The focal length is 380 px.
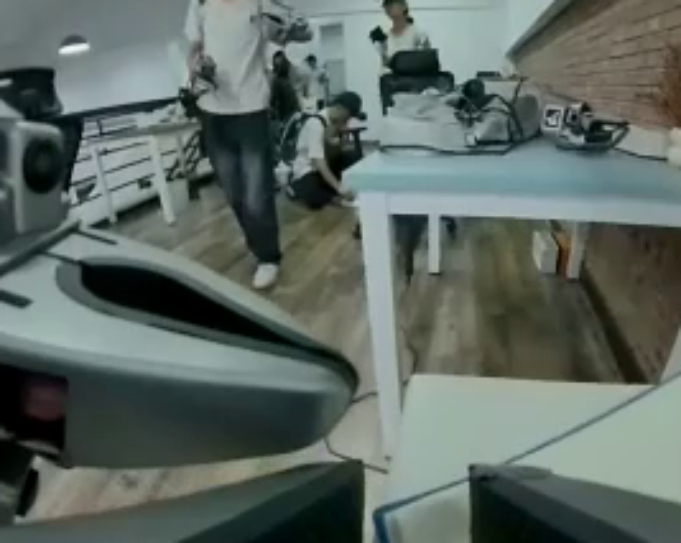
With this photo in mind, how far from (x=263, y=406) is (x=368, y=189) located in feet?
1.890

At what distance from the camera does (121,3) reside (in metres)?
3.800

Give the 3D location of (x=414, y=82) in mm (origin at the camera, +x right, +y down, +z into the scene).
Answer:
(414, -1138, 2157)

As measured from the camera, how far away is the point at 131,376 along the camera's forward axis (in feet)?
0.242

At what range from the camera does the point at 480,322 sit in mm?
1471

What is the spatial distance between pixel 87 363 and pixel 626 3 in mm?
1718

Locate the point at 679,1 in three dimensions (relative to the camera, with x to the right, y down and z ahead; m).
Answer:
(0.865, -0.750, 0.665)

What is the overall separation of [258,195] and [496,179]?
4.983 feet

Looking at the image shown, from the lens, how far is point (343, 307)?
1725mm

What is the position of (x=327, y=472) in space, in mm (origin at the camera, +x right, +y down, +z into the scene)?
(-4, 52, 93)

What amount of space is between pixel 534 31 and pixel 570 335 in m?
2.533

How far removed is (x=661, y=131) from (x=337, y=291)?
1467 millimetres

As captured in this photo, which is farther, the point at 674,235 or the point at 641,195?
the point at 674,235

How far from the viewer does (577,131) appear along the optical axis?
2.225 feet

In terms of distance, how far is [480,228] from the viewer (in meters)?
2.349

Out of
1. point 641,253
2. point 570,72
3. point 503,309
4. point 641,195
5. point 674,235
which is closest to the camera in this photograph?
point 641,195

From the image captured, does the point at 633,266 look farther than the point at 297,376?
Yes

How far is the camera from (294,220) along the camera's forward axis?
2.862m

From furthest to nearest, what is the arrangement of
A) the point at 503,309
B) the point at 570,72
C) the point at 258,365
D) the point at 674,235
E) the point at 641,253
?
the point at 570,72
the point at 503,309
the point at 641,253
the point at 674,235
the point at 258,365

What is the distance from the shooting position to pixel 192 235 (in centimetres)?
281.7

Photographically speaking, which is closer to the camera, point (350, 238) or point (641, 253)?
point (641, 253)

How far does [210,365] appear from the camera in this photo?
0.083m

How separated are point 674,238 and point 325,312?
53.23 inches
